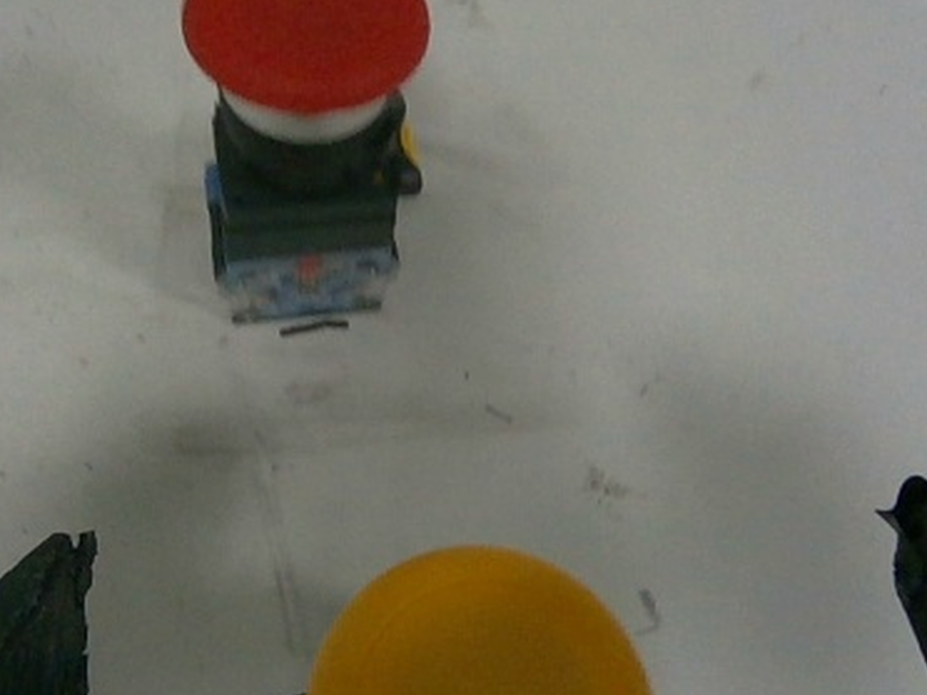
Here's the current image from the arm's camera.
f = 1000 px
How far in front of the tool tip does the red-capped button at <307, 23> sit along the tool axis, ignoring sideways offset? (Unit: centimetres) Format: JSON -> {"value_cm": 8}
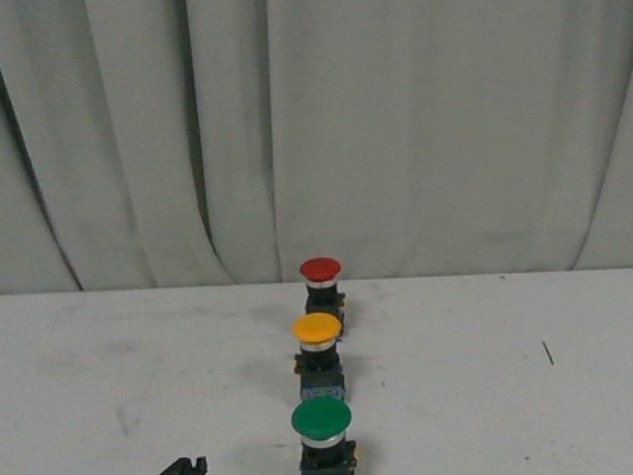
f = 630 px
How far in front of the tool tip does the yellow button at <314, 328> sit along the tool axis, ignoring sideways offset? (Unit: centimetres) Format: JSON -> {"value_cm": 35}
